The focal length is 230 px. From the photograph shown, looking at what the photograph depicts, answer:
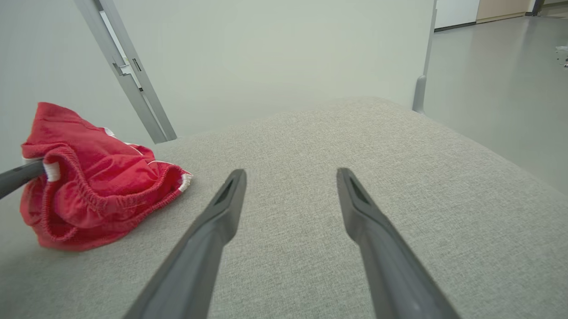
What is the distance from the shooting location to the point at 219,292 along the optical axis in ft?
0.605

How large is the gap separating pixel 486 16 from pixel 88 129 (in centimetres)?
452.1

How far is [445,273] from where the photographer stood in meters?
0.173

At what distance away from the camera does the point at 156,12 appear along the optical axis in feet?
1.875

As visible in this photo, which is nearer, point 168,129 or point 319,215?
point 319,215

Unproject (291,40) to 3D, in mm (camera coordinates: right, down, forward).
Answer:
(22, -368, 690)

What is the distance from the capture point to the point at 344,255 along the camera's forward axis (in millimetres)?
196

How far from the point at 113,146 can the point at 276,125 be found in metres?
0.250

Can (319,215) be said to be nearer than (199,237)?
No

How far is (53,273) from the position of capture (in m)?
0.216

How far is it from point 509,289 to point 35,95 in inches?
39.60

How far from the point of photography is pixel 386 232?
0.074 m

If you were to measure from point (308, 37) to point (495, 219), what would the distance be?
0.671 metres

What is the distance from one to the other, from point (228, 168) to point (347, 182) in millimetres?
244

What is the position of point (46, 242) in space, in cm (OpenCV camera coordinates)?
(-26.6, 9.3, 23.8)

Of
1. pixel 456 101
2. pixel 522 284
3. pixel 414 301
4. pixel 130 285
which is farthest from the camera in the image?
pixel 456 101

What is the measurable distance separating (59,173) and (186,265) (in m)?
0.240

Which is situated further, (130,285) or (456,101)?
(456,101)

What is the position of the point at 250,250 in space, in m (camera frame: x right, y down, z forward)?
(-0.032, 0.085, 0.211)

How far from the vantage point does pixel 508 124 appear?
47.59 inches

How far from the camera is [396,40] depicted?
30.42 inches

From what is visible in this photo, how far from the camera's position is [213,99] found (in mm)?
725

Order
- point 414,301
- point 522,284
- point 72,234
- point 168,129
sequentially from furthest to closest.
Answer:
point 168,129 > point 72,234 > point 522,284 > point 414,301
